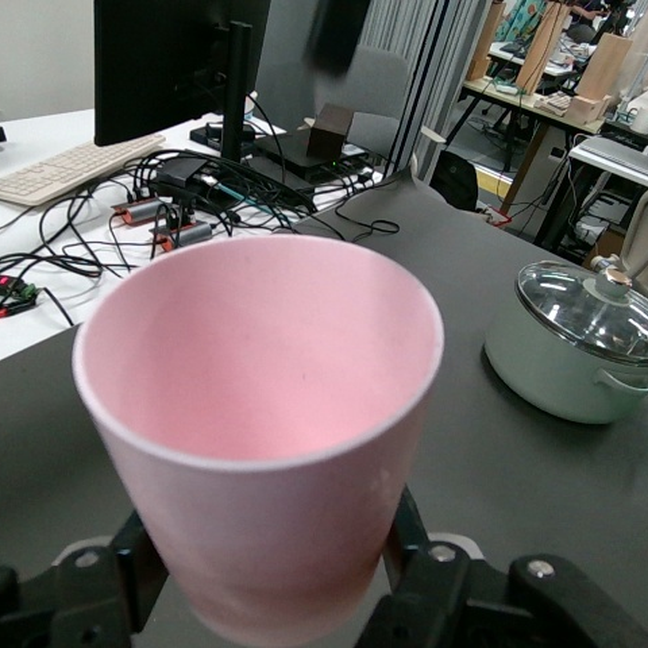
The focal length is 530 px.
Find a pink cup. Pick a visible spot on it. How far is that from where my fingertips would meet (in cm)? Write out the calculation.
Where the fingertips would meet: pixel (280, 527), depth ≈ 16.4 cm
Pink cup: pixel (257, 371), depth ≈ 15.0 cm
Forward = object depth - fingertip depth = 15.0 - 16.4 = -1.4 cm
Right of the fingertips ≈ -0.6 cm
Down from the fingertips ≈ -5.0 cm
Straight-line distance = √(forward² + right² + down²) = √((-1.4)² + (-0.6)² + (-5.0)²) = 5.2 cm
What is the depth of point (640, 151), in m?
2.118
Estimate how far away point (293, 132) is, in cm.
132.3
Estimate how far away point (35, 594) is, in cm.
10.8
